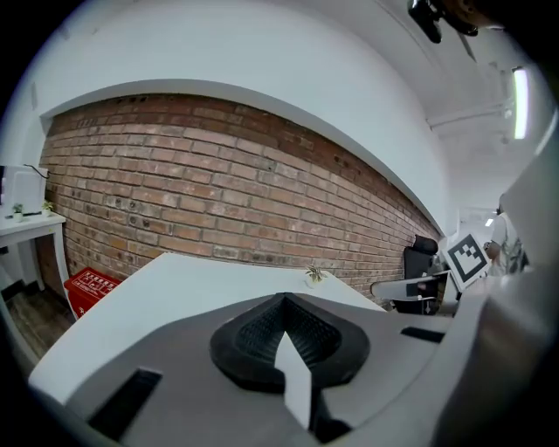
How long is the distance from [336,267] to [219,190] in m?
0.74

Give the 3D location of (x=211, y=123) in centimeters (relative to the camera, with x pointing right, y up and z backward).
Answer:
(-29.2, 43.3, -43.9)

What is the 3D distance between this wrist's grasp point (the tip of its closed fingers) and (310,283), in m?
0.39

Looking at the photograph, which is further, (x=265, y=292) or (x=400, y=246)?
(x=400, y=246)

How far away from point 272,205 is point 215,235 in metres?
0.27

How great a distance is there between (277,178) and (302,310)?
0.55 meters

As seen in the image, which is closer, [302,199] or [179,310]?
[179,310]

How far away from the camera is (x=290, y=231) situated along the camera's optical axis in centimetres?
60.6

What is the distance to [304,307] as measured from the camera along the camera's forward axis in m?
0.08

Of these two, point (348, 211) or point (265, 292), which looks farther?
point (348, 211)

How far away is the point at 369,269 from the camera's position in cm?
84.0

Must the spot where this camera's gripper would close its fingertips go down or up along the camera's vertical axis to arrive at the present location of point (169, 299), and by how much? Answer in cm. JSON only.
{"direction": "down", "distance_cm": 11.8}

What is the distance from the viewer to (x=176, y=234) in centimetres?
45.2

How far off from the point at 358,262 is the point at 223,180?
0.91m

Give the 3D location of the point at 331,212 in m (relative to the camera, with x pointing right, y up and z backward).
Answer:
(0.270, 0.066, -0.667)

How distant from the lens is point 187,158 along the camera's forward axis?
432 millimetres

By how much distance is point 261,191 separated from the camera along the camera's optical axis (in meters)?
0.54

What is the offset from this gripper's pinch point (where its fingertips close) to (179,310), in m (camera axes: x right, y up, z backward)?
(-0.223, -0.129, -0.099)

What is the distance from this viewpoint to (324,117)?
1.444 feet

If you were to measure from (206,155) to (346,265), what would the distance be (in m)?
0.94

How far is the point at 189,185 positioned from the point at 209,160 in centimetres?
13.0

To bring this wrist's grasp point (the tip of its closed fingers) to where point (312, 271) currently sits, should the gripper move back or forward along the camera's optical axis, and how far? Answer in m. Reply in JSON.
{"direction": "forward", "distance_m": 0.356}

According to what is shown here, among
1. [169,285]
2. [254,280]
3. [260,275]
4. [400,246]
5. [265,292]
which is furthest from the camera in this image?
[400,246]

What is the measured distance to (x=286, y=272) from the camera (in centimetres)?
57.0

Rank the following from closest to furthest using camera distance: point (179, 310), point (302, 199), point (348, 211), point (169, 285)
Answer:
point (179, 310)
point (169, 285)
point (302, 199)
point (348, 211)

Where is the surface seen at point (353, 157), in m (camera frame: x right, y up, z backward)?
(0.435, 0.404, -0.677)

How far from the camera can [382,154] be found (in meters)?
0.57
